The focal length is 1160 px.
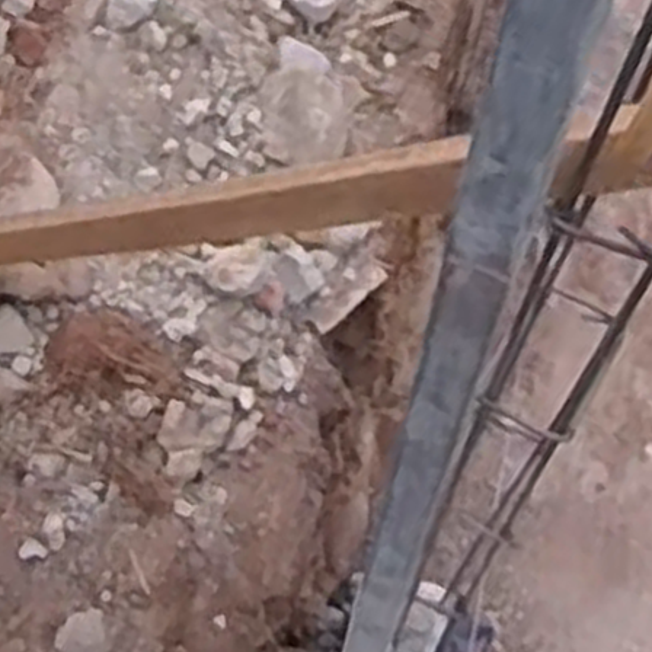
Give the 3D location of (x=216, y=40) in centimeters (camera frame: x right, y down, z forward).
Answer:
(-16.4, -42.9, 170.5)

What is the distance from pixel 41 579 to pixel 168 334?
350 mm

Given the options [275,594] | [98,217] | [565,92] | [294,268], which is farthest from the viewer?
[294,268]

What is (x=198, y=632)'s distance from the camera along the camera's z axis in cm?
143.7

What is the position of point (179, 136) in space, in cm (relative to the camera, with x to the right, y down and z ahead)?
(-20.8, -27.0, 162.3)

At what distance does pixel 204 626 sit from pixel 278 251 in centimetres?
50.8

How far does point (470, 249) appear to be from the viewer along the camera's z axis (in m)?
0.596

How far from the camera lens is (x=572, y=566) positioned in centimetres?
224.7

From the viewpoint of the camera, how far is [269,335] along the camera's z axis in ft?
5.204

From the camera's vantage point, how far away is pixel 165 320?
154.9 cm

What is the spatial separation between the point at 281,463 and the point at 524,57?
109.9 centimetres

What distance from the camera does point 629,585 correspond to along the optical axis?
7.258ft

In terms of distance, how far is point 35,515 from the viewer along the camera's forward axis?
1437mm

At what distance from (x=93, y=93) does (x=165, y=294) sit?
1.043ft

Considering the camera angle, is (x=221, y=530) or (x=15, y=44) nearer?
(x=221, y=530)

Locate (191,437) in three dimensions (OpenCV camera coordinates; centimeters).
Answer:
(-17.5, 14.3, 150.5)

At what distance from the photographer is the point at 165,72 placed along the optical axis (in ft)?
5.441

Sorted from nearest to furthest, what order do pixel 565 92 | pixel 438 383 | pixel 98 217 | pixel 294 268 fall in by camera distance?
pixel 565 92, pixel 438 383, pixel 98 217, pixel 294 268

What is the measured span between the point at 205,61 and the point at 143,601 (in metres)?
0.772

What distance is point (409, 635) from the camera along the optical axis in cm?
146.3

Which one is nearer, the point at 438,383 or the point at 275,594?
the point at 438,383

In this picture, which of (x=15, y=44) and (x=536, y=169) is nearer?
(x=536, y=169)

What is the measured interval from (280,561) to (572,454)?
106.0 centimetres
